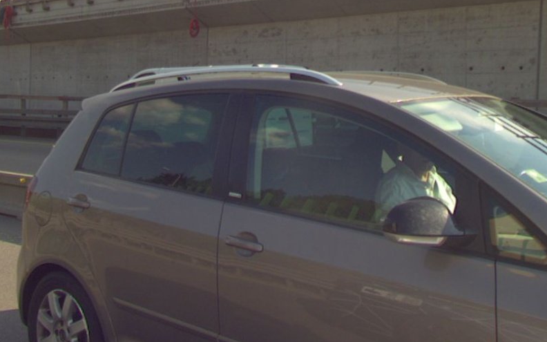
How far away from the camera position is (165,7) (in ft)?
68.1

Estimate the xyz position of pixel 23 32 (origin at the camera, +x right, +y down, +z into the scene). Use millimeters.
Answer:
(-9662, -5192, 25768)

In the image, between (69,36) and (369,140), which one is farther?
(69,36)

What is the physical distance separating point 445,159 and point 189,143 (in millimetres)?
1437

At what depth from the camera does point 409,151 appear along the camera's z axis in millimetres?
3732

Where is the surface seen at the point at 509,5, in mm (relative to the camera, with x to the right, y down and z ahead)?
(5246, -3587, 15385)

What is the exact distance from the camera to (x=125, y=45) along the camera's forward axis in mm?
23628

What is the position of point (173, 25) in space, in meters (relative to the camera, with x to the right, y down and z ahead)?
(-3.18, -4.49, 21.51)

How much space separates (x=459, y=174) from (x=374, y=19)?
14.5m

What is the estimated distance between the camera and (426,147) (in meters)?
3.72

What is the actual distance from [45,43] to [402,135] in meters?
25.1

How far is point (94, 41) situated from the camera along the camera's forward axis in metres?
24.6

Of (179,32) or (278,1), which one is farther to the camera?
(179,32)

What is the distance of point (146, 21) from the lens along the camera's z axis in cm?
2177

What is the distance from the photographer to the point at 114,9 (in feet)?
73.0

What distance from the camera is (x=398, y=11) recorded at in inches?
669

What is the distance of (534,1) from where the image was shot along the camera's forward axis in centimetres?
1507

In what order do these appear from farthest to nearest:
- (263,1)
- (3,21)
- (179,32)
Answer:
1. (3,21)
2. (179,32)
3. (263,1)

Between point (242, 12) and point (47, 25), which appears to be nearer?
point (242, 12)

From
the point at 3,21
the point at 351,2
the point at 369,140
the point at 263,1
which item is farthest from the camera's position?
the point at 3,21

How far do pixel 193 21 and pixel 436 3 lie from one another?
7.73m

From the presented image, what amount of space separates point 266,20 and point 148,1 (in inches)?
168

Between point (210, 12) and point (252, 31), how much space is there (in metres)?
1.32
